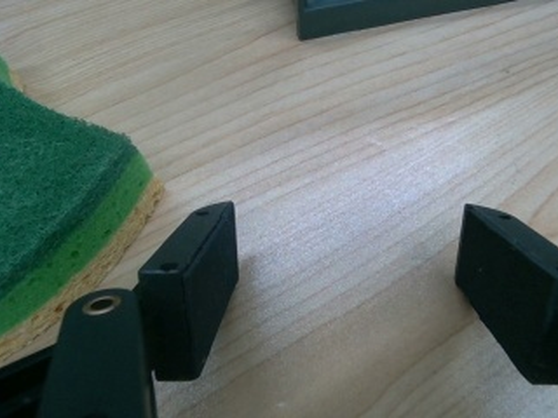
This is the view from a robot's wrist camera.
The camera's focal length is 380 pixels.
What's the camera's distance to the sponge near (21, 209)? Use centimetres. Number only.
9.1

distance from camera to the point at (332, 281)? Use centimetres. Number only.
10.8

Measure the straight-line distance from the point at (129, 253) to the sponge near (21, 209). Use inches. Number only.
1.2

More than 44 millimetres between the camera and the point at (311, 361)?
Yes

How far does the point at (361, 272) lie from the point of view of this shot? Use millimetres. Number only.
108

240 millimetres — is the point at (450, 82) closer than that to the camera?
Yes

